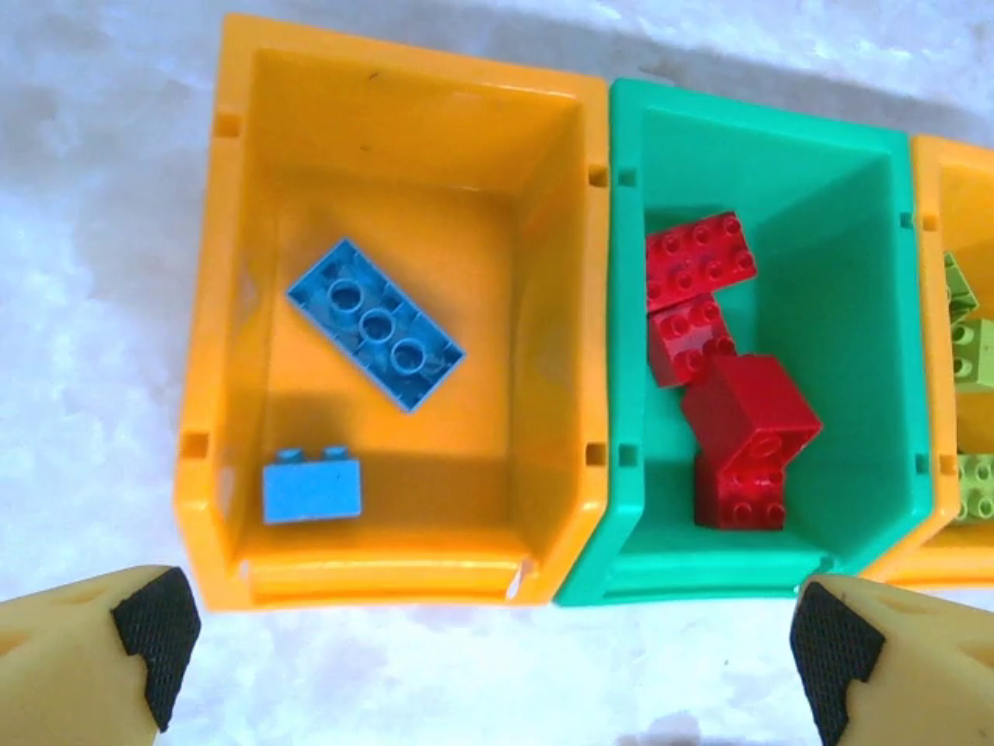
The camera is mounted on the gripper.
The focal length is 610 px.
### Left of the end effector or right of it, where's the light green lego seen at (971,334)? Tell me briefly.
From what I can see, right.

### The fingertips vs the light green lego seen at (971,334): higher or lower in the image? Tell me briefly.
In the image, the fingertips appear lower than the light green lego seen at (971,334).

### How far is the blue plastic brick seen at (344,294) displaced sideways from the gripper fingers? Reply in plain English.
For the blue plastic brick seen at (344,294): 5.7cm to the left.

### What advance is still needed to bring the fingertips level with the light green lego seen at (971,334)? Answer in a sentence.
The light green lego seen at (971,334) is 19.9cm ahead.

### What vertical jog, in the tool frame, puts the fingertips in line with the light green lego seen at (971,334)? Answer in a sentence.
For the arm to point straight at the light green lego seen at (971,334), its up/down shift in the gripper's own frame is 3.5cm down.

